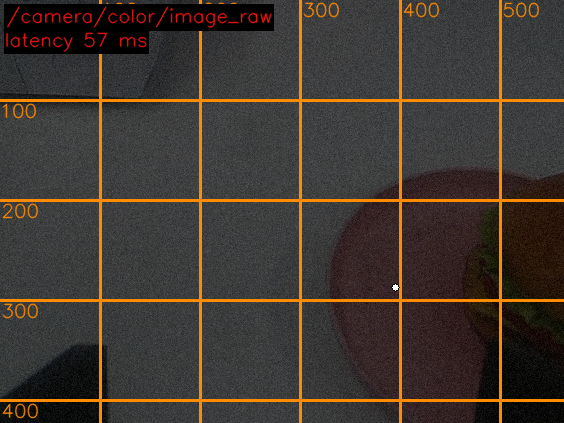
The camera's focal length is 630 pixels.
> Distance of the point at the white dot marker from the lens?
roughly 0.407 m
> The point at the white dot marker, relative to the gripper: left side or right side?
right
